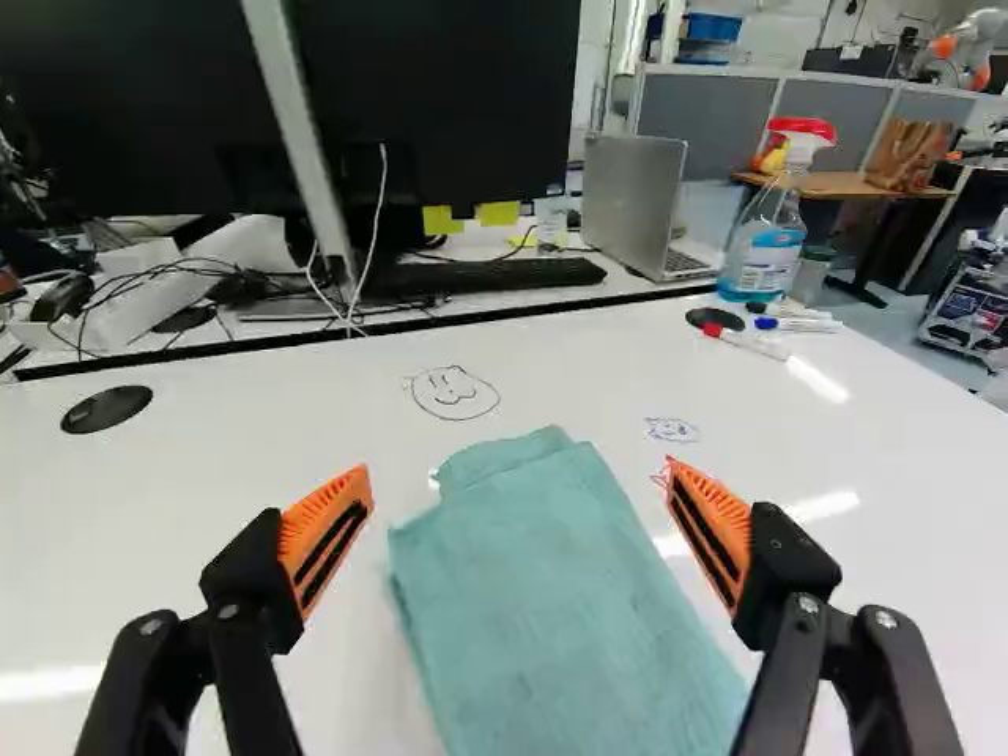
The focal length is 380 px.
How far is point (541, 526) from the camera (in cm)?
29.2
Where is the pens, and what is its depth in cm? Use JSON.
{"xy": [748, 340], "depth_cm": 53.2}
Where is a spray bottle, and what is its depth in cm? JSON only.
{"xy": [767, 221], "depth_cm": 60.0}
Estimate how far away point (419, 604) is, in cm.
25.2
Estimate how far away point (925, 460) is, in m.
0.365
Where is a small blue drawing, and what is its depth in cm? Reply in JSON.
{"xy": [673, 430], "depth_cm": 40.4}
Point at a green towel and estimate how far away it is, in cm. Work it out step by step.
Location: (552, 599)
Edge pixels: (417, 662), (673, 575)
Size in pixels = √((673 - 417)² + (662 - 575)²) = 270 px
Physical size ≈ 18.3 cm
Distance = focal length × physical size / size in pixels = 380 × 18.3 / 270 = 25.8 cm
